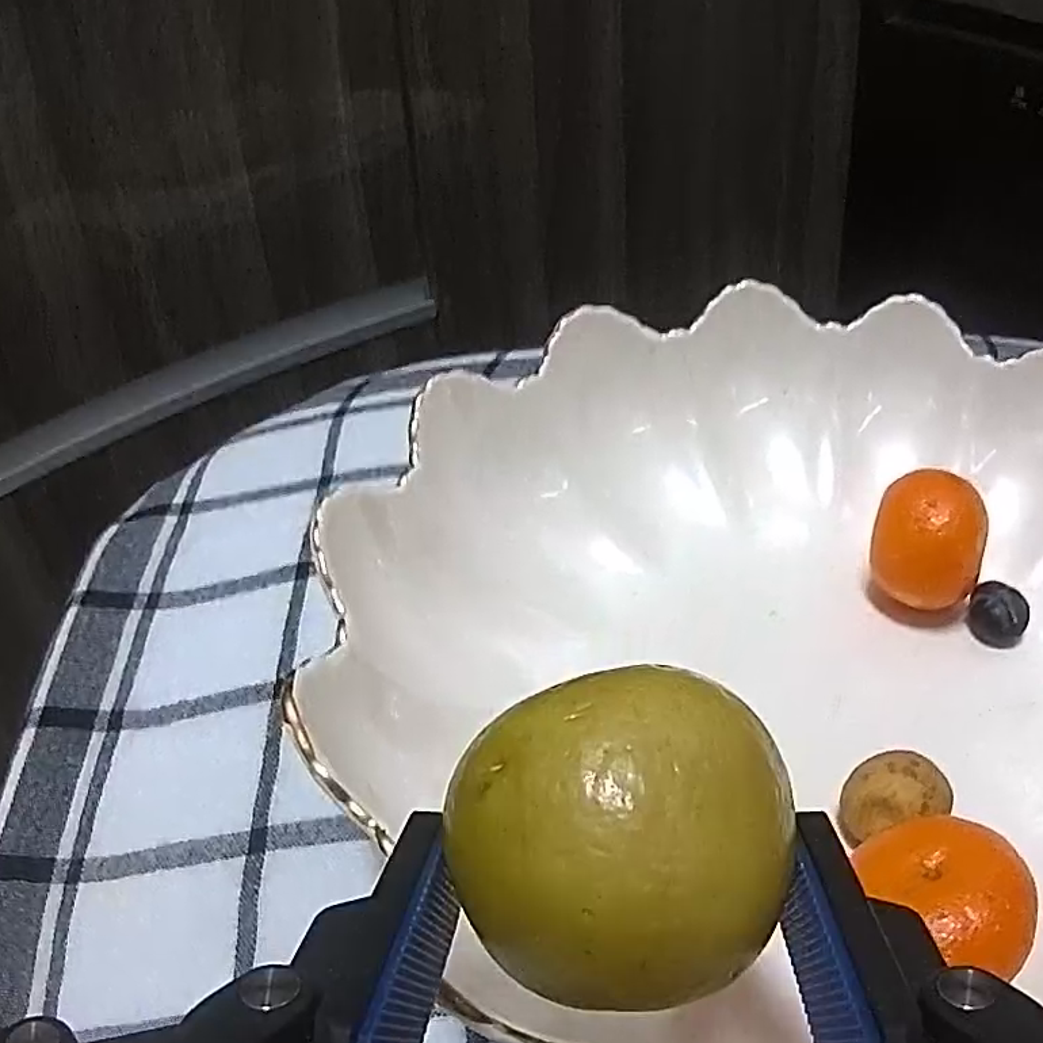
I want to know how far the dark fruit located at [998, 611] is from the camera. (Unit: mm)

245 millimetres

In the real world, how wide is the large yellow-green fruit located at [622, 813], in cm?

4.4 centimetres

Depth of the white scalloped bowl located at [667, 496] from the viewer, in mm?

284 millimetres

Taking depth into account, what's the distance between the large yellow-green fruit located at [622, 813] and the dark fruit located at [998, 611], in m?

0.195 metres

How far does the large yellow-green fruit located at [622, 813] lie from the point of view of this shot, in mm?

93 millimetres

